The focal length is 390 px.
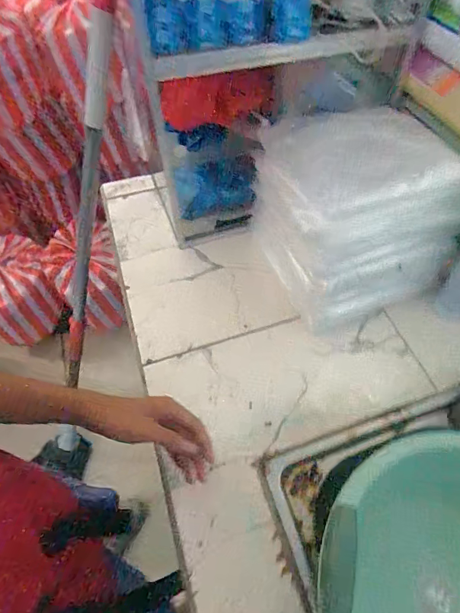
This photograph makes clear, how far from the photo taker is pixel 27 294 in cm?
137.3

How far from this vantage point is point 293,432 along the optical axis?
531 mm

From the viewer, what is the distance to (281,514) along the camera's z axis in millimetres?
479

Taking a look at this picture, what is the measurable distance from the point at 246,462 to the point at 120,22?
2.301 feet

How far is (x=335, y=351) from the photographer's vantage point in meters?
0.600

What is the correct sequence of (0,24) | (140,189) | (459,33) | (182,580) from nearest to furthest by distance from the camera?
(182,580) → (459,33) → (140,189) → (0,24)

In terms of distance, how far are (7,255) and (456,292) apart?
1.375 m

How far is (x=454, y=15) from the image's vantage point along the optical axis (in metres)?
0.488

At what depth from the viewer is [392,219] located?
50.2cm

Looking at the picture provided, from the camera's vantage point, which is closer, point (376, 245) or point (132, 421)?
point (132, 421)

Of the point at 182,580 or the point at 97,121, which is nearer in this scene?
the point at 182,580

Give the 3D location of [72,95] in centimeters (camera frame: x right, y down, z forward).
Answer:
(-47.7, -64.9, 123.3)

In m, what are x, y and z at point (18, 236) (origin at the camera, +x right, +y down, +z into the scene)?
(-0.716, -0.241, 1.392)

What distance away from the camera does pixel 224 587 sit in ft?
1.439

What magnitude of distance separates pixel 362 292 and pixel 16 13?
1196 mm

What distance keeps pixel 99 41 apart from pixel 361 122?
0.914 m

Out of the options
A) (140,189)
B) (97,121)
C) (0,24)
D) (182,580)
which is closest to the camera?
(182,580)

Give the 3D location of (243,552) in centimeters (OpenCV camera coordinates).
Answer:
(1.8, 28.9, 45.9)

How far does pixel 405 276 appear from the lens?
0.583 meters

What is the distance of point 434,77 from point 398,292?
0.329 meters

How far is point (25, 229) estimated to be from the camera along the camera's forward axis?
4.577 ft

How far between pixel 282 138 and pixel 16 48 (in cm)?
91.7

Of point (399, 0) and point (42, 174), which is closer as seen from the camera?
point (399, 0)
